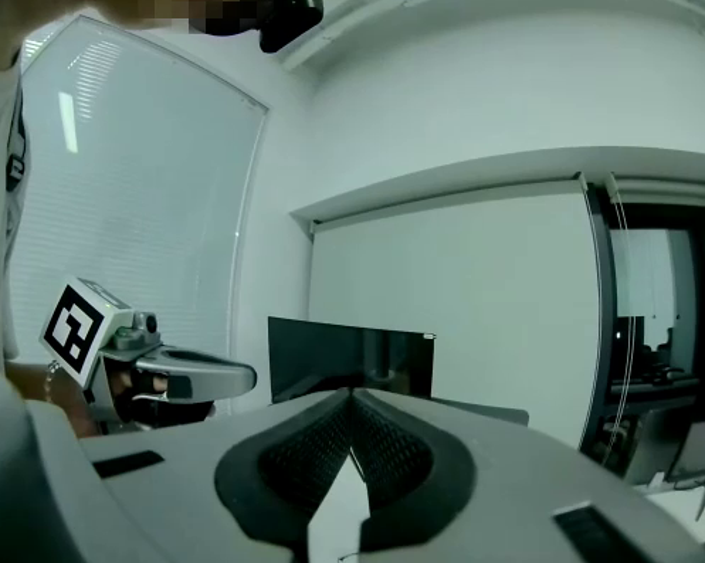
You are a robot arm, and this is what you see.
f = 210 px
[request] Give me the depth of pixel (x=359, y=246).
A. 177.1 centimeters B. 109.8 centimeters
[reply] B
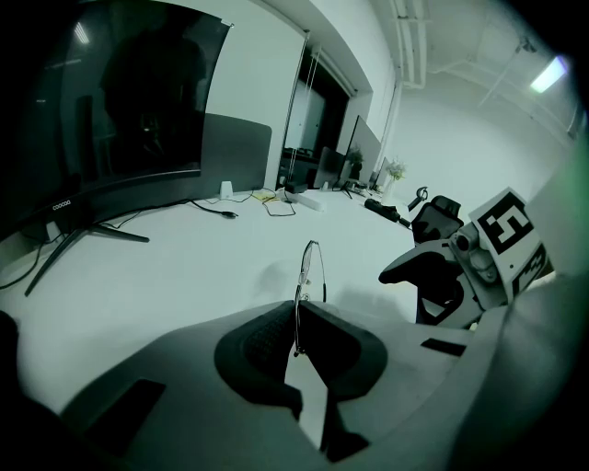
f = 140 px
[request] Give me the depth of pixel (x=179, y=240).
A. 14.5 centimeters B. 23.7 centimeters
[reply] B
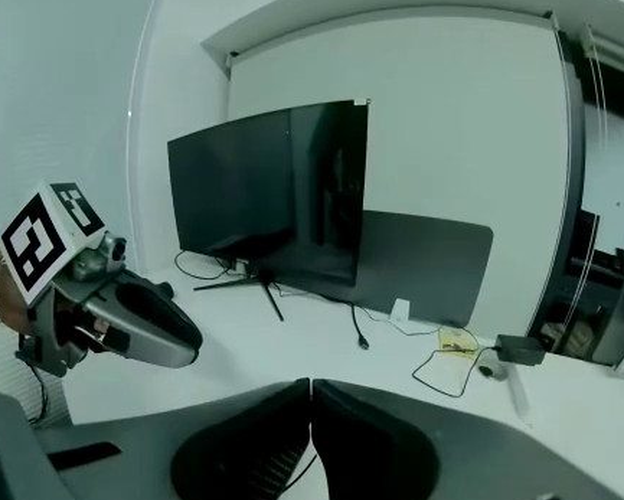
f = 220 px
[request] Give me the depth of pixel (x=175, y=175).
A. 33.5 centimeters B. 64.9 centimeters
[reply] B
